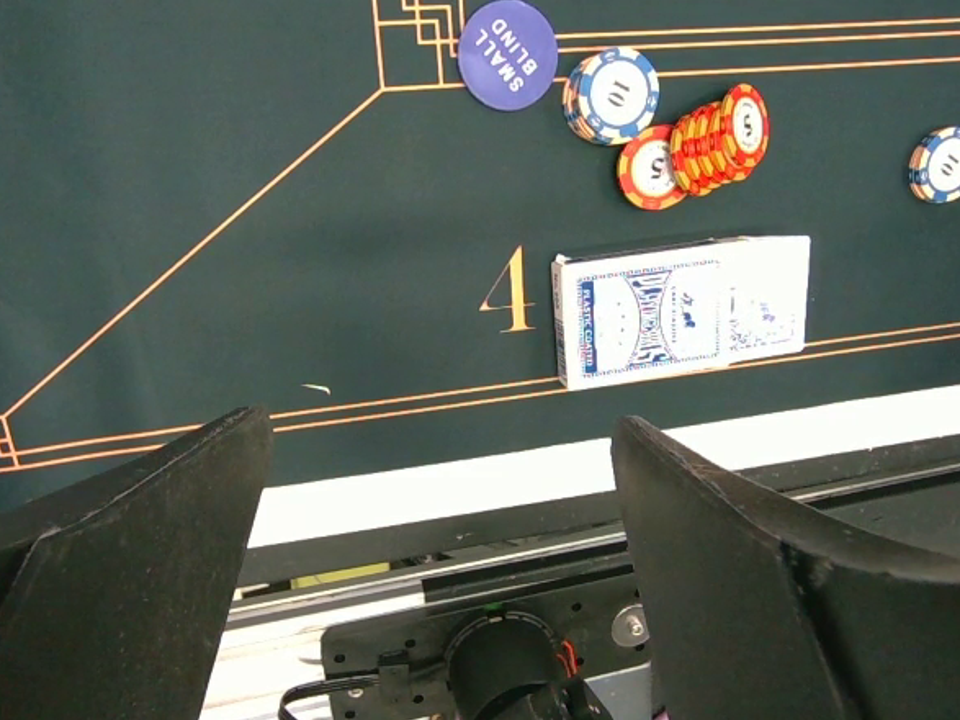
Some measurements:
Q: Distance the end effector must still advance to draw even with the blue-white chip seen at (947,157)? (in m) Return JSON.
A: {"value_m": 0.229}
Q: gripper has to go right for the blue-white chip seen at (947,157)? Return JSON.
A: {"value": true}
